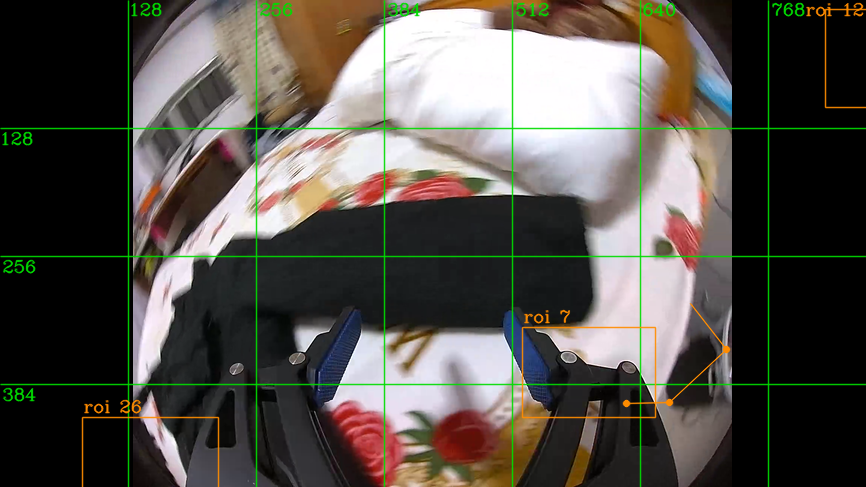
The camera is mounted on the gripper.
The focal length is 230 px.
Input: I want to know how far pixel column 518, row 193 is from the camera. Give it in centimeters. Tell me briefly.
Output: Around 31 centimeters.
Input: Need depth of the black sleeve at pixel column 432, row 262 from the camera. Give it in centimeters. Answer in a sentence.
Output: The camera is 22 centimeters from the black sleeve at pixel column 432, row 262.
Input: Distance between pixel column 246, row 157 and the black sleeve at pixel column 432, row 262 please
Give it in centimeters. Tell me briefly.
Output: 146 centimeters or so.
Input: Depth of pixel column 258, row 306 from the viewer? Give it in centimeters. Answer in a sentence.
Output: The camera is 23 centimeters from pixel column 258, row 306.
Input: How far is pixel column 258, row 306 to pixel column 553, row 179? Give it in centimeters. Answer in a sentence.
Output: I'd say 40 centimeters.
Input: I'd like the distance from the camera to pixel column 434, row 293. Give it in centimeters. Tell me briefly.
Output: Approximately 21 centimeters.
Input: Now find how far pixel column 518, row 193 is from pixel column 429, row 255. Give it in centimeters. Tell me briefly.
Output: Estimated: 18 centimeters.
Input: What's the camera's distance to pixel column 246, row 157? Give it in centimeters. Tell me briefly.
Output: 97 centimeters from the camera.
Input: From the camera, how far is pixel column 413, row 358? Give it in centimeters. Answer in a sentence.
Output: Pixel column 413, row 358 sits about 21 centimeters away.
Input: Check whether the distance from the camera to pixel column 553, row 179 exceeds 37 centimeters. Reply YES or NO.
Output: NO
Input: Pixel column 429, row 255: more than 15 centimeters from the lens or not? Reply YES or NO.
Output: YES
